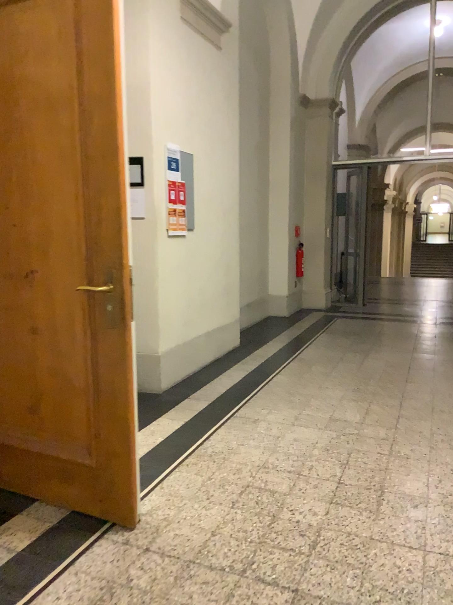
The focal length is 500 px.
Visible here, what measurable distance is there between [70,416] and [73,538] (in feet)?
1.61

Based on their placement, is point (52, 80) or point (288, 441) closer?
point (52, 80)

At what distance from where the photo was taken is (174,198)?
3863mm

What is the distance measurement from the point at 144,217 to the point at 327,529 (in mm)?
2307

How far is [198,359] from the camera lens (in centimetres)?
445

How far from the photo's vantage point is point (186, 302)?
4.16 meters

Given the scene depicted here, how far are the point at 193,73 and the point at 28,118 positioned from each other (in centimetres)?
231

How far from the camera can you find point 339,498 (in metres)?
2.29

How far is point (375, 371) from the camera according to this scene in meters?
4.30

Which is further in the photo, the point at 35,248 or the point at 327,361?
the point at 327,361

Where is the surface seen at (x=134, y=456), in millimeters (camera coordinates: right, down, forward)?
(-403, 708, 2215)

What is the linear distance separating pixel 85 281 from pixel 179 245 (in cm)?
197

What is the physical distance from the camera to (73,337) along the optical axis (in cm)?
213

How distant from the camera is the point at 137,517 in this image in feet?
7.00

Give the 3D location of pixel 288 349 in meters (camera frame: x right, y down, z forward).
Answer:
(0.62, 0.54, 4.98)

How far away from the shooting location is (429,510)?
2.19 metres

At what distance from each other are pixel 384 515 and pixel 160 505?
98 cm

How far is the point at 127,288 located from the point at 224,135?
309cm

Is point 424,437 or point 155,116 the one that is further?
point 155,116

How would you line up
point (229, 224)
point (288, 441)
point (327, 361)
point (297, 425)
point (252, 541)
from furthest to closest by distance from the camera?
point (229, 224)
point (327, 361)
point (297, 425)
point (288, 441)
point (252, 541)

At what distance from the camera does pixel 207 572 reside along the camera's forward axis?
5.94ft

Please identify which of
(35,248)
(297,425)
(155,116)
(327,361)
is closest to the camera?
(35,248)

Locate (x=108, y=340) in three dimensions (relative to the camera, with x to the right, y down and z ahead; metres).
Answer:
(-0.47, 0.18, 2.03)
